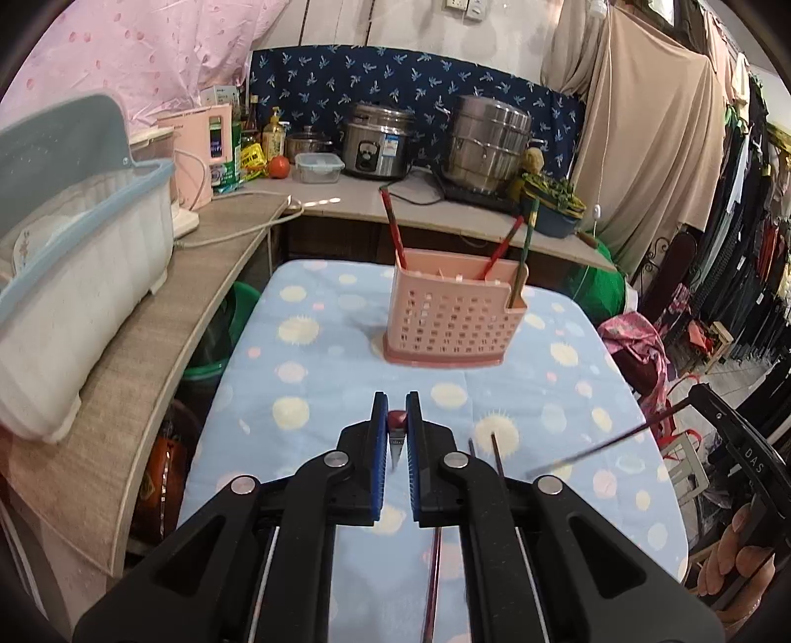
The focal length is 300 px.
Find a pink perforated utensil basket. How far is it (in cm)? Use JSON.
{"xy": [453, 317], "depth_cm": 37.8}
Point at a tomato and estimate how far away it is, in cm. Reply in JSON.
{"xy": [278, 166], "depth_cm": 83.1}
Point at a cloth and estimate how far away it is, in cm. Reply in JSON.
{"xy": [511, 434], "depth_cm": 35.6}
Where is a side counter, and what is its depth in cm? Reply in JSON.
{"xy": [149, 346], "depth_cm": 27.9}
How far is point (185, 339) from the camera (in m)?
0.302
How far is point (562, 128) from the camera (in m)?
0.971
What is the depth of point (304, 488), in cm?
6.3
